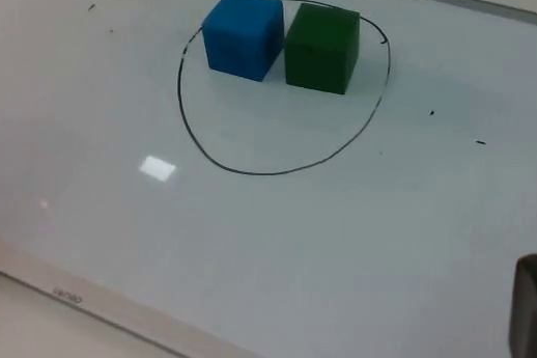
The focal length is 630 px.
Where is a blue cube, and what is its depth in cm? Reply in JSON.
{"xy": [243, 28], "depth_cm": 48.8}
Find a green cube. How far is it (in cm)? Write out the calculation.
Location: (321, 47)
Endpoints: (313, 88), (329, 7)
Apparent size = √((329 − 313)² + (88 − 7)²) = 83 px
True size ≈ 6.5 cm
Distance = focal length × true size ÷ apparent size = 630 × 6.5 ÷ 83 = 49.3 cm
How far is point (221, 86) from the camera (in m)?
0.520
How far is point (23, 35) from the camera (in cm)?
56.7
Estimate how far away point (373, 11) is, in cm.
58.2
